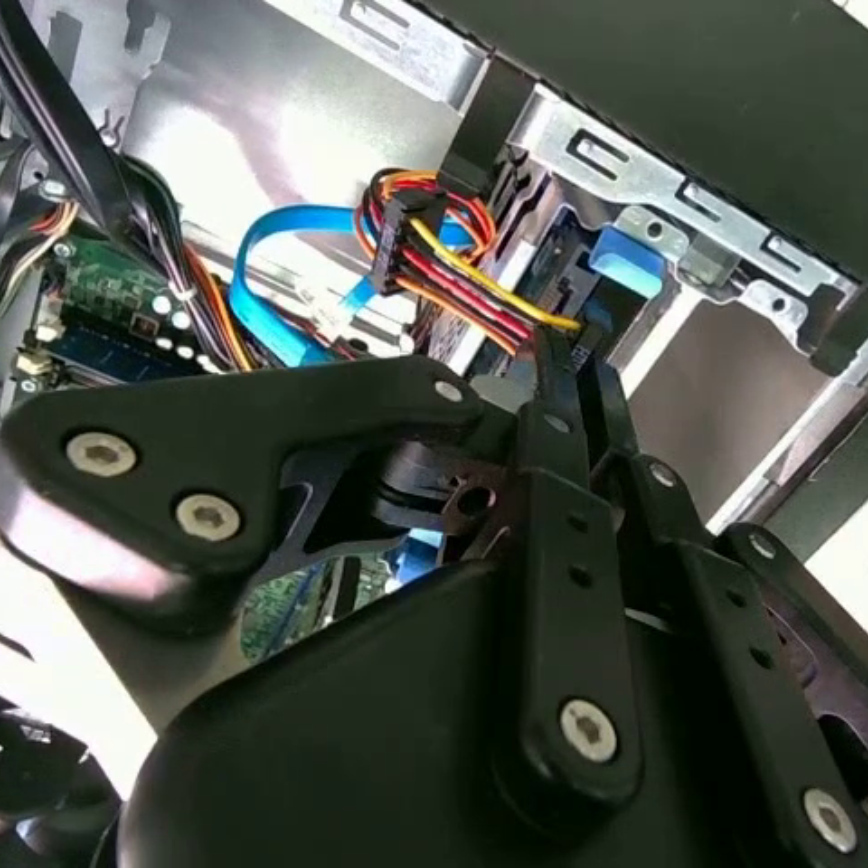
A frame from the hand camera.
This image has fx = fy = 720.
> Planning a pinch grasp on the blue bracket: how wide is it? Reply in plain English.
The blue bracket: about 1.0 cm.
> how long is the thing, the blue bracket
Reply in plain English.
Looks like 1.6 cm.
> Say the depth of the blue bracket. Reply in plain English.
15.8 cm.
